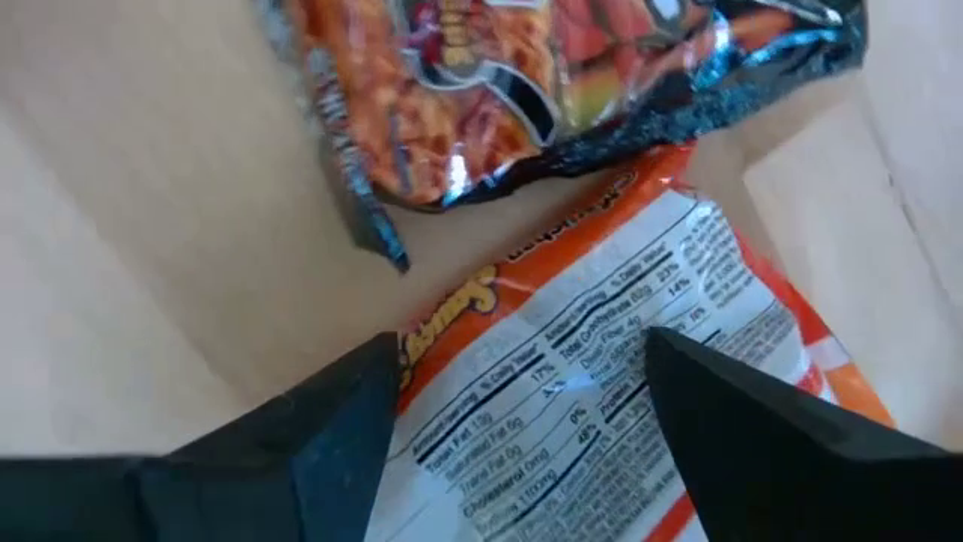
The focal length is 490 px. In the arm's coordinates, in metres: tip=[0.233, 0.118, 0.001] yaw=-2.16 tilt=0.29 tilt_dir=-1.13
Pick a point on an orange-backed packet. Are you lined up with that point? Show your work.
Orange-backed packet: pixel (632, 407)
Going straight down, the gripper lands at: (526, 353)
Offset right in the picture ≈ 0.021 m
Offset up in the picture ≈ -0.010 m
Picture right, in the arm's axes = (cos(yaw), sin(yaw)) = (cos(-2.16), sin(-2.16)) = (-0.556, -0.831)
Picture up, in the arm's axes = (-sin(yaw), cos(yaw)) = (0.831, -0.556)
Move = offset right × picture right + offset up × picture up = 0.021 × (-0.556, -0.831) + (-0.010) × (0.831, -0.556) = (-0.020, -0.012) m
Target = tip + move = (0.233, 0.118) + (-0.020, -0.012) = (0.213, 0.106) m
Distance to move = √((-0.020)² + (-0.012)²) = 0.023 m
Lined up (within 0.02 m)? 0.023 ≥ 0.02, so no
